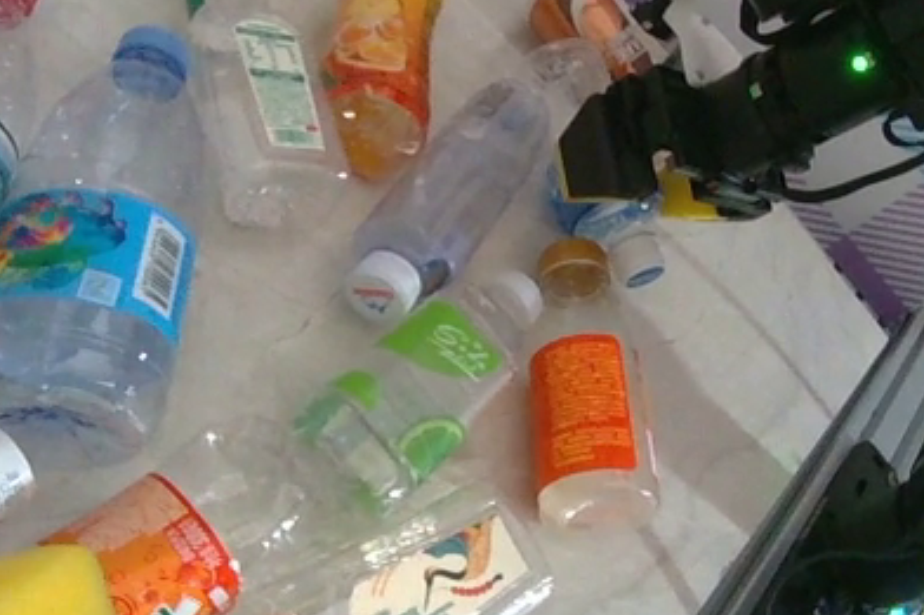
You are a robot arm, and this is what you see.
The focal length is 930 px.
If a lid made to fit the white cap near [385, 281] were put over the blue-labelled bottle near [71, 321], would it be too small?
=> yes
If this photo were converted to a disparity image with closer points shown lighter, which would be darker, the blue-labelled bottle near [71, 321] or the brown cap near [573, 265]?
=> the brown cap
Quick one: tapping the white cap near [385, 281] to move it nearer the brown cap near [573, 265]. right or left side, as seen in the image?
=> left
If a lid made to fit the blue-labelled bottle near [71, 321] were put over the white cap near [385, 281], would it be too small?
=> no
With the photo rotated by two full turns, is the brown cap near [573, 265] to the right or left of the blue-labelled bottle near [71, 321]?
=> right
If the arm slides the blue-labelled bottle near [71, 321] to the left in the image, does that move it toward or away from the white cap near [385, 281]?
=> away from
